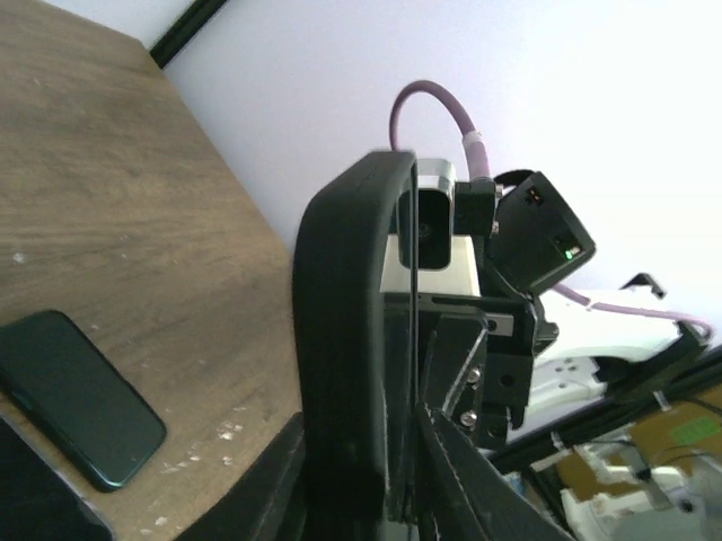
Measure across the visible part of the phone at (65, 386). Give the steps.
Physical size ≈ 15.0 cm
Endpoints: (9, 325), (140, 466)
Apparent size = √((140 - 9)² + (466 - 325)²) = 192 px
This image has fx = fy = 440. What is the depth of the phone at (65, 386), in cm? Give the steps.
Distance from the camera = focal length · physical size / apparent size = 440 · 15.0 / 192 = 34.4 cm
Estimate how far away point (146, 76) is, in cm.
74.9
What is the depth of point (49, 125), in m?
0.502
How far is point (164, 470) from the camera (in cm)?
38.3
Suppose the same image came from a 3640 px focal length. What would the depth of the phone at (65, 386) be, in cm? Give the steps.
Distance from the camera = focal length · physical size / apparent size = 3640 · 15.0 / 192 = 284.4 cm
